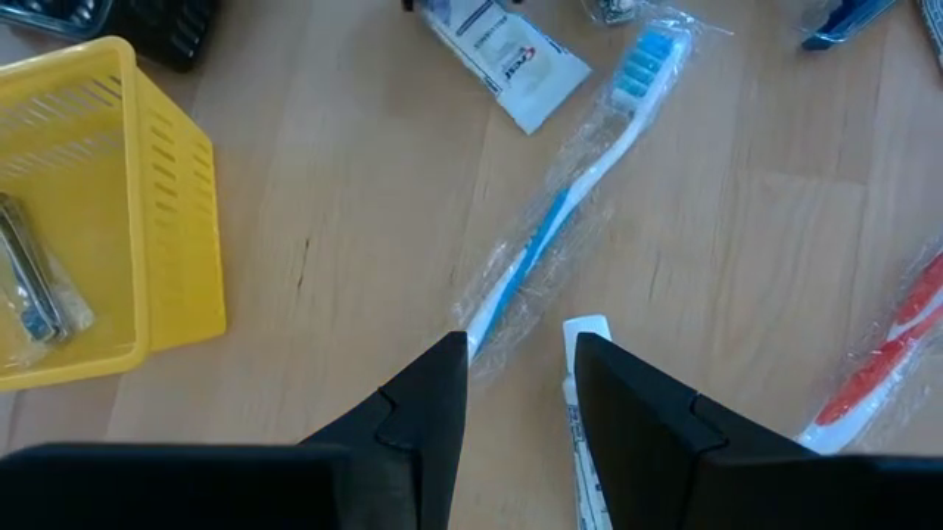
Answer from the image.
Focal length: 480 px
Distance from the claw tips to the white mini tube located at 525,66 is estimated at 129 mm.
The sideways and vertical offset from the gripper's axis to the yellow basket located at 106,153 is 174 mm to the left and 32 mm up.
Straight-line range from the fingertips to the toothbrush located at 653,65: 137 mm.
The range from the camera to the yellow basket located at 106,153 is 209 mm.
